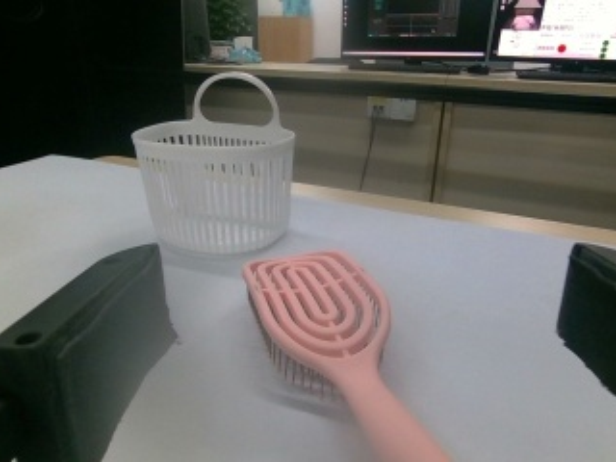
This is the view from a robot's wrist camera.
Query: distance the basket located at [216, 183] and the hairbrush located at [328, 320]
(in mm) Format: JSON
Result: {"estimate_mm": 157}
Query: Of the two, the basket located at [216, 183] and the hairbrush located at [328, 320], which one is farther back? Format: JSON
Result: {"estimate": "basket"}
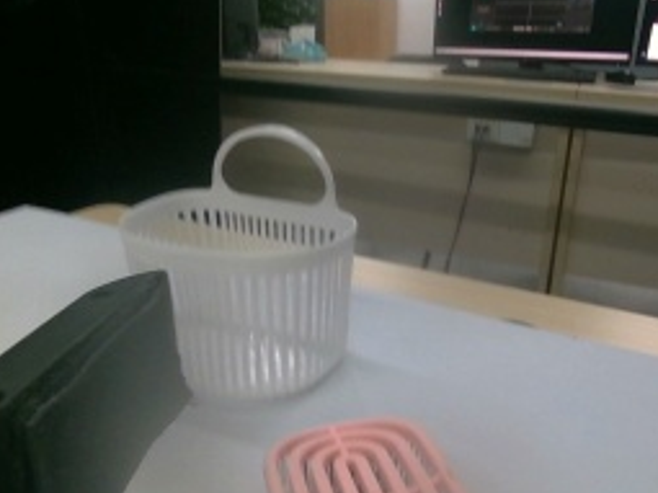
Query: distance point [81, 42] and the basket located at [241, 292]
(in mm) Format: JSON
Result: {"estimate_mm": 1439}
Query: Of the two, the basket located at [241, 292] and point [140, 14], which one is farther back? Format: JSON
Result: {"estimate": "point [140, 14]"}
